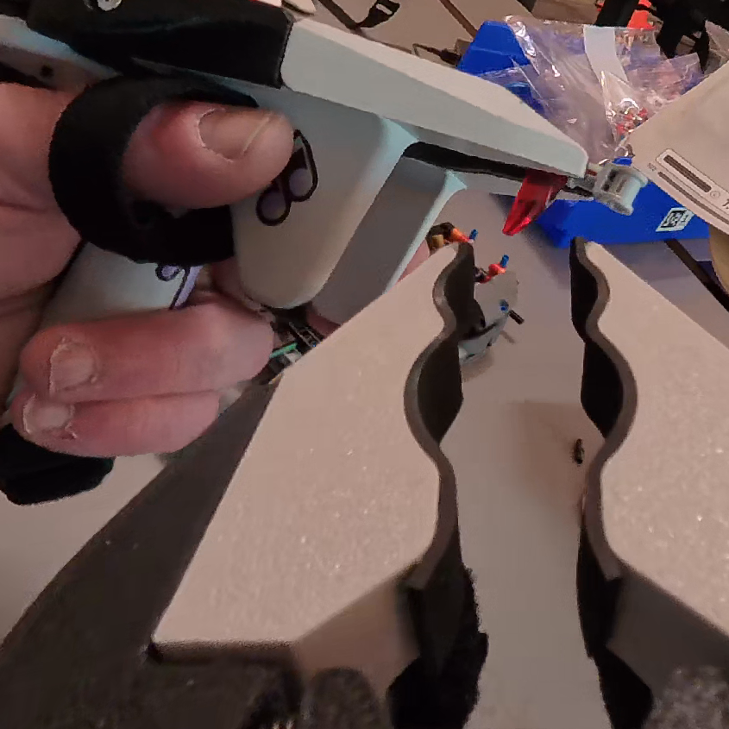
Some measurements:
- Euclidean distance the grey round connector at pixel (619,183) to the surface at (81,455): 6in
- the grey round connector at pixel (619,183) z-depth: 5in
- camera-nearest of the surface at (138,346) and the surface at (561,363): the surface at (138,346)
- the surface at (673,79) depth (from camera): 25in
- closer to viewer the surface at (81,455) vs the surface at (703,656): the surface at (703,656)
- the surface at (614,92) observed depth: 23in
